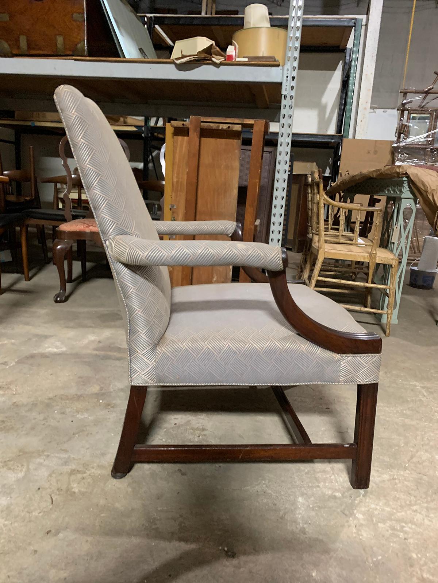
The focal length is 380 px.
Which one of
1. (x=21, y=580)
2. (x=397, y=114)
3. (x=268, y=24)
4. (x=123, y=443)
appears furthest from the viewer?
(x=397, y=114)

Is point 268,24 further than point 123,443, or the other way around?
point 268,24

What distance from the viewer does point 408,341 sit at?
2.13 metres

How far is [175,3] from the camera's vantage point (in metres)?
5.21

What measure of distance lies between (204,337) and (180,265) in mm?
200

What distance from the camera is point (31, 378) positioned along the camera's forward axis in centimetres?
150

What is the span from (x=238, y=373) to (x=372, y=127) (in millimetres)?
5869

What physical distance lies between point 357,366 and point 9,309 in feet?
6.59

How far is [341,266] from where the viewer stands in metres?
3.08

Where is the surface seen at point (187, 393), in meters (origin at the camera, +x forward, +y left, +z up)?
(1.47, 0.12, -0.39)

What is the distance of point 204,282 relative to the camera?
2.20 meters

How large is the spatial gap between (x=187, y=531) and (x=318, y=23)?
4.47m

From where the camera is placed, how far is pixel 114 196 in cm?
84

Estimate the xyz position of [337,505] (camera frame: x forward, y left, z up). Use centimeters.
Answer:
(96, -30, -54)

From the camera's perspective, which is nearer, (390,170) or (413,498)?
(413,498)

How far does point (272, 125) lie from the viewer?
493 centimetres

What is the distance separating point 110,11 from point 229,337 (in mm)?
2187

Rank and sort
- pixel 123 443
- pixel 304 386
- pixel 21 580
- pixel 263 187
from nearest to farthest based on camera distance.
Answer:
1. pixel 21 580
2. pixel 123 443
3. pixel 304 386
4. pixel 263 187

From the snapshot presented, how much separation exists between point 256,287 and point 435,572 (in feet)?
2.67

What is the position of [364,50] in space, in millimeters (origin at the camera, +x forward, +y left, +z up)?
(4531, -1713, 2843)

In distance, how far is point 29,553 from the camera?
0.80 m

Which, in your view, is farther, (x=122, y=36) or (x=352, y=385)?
(x=122, y=36)

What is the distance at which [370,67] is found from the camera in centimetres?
449
